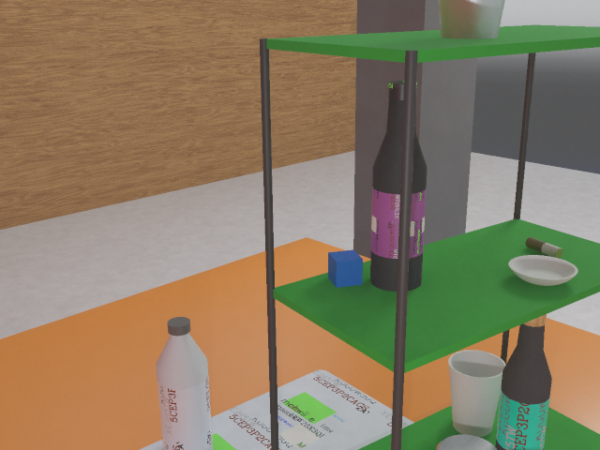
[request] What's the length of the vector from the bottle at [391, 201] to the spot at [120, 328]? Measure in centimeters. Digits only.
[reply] 77.1
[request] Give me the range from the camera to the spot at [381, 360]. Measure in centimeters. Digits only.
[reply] 64.5
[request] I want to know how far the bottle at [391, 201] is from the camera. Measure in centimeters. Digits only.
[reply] 74.9
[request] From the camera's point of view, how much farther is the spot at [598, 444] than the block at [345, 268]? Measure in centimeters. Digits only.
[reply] 17.0
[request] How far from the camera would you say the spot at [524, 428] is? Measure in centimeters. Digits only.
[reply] 86.4
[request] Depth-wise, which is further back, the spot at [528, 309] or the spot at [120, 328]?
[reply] spot at [120, 328]
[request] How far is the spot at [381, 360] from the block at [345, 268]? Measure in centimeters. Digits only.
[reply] 16.5
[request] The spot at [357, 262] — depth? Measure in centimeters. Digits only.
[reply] 79.0
